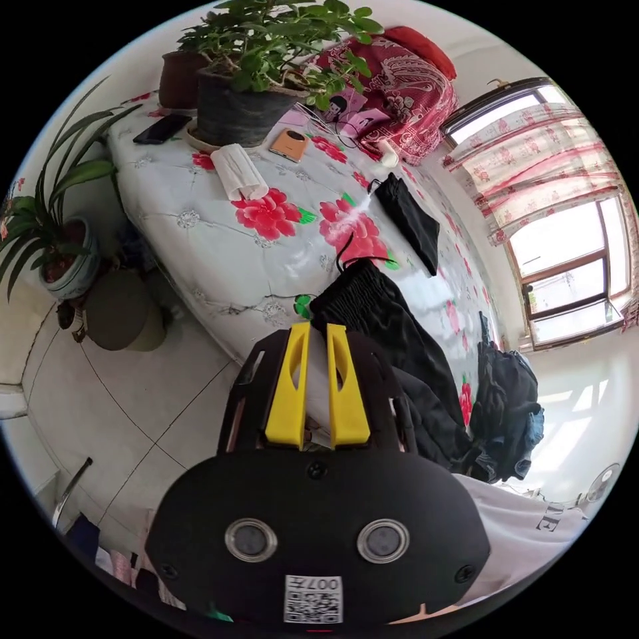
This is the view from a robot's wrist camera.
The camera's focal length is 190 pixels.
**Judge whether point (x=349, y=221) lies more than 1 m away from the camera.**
No

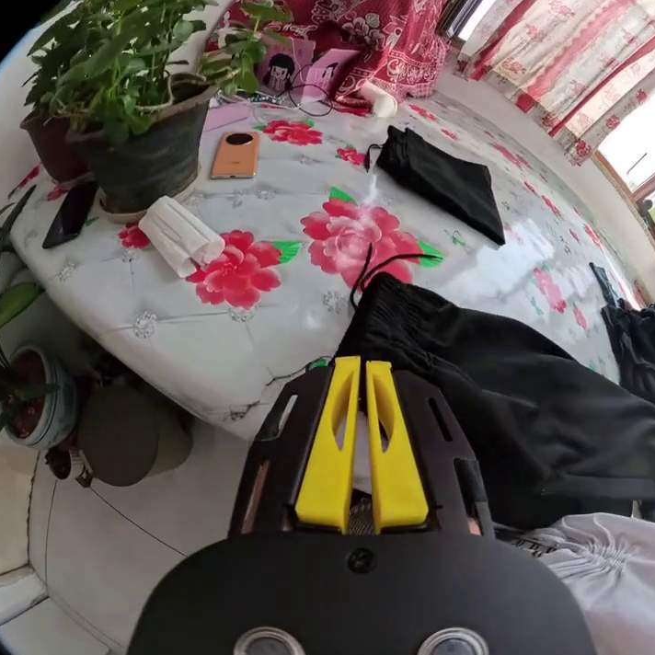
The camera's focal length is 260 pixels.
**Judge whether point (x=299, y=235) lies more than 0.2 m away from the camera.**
Yes

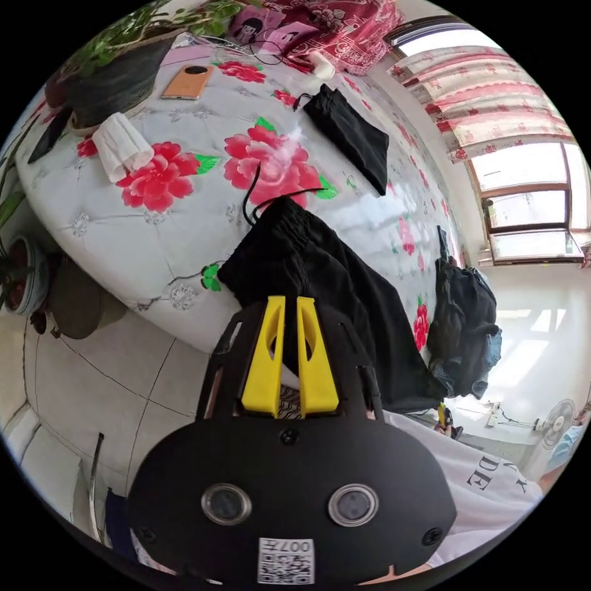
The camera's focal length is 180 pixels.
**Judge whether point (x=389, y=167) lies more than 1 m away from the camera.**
No

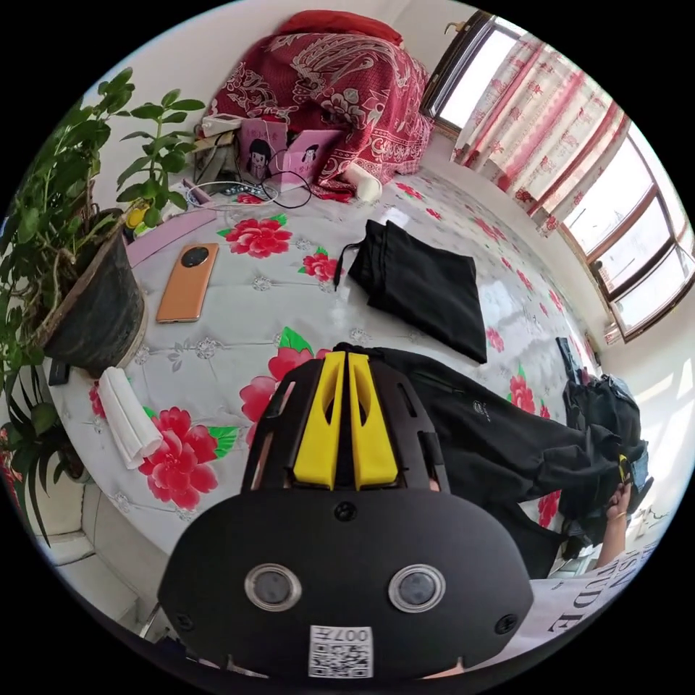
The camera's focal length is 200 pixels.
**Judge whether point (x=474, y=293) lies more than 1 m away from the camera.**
No

